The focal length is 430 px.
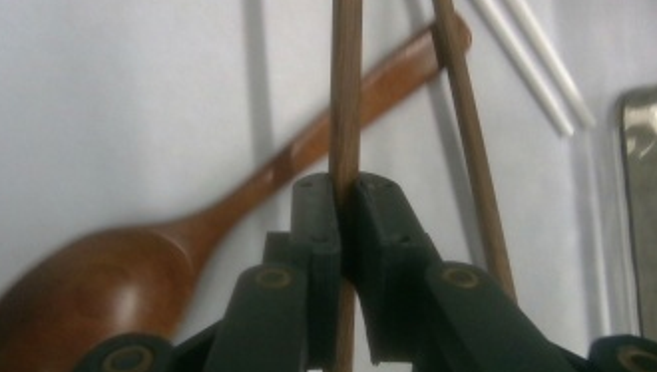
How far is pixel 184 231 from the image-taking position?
4.87 inches

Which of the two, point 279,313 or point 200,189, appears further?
point 200,189

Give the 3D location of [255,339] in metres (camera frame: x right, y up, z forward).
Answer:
(-0.009, -0.020, 0.055)

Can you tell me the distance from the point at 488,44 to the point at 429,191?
0.058 m

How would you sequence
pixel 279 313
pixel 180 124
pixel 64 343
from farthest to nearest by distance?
pixel 180 124 > pixel 64 343 > pixel 279 313

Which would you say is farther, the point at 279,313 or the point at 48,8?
the point at 48,8

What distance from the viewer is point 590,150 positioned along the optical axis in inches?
6.81

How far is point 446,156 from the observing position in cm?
15.6

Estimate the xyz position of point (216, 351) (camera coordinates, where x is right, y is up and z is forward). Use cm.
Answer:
(-1.4, -2.0, 5.2)

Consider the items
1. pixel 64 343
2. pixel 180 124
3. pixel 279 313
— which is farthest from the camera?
pixel 180 124

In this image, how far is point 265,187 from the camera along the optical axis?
5.11 inches

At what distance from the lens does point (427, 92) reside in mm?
153

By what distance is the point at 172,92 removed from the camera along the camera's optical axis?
130 mm

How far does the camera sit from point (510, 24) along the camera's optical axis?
6.37 inches

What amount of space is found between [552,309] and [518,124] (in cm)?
7.2

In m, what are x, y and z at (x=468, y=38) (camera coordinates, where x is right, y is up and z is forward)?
(0.048, 0.051, 0.150)

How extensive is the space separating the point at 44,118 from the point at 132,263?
0.051 metres

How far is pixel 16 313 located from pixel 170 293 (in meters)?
0.038

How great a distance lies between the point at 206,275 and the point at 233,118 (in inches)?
1.98

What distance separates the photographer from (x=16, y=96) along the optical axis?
0.119 m

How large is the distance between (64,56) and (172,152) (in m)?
0.041

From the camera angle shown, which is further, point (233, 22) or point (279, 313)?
point (233, 22)

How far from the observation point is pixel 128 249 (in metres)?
0.116
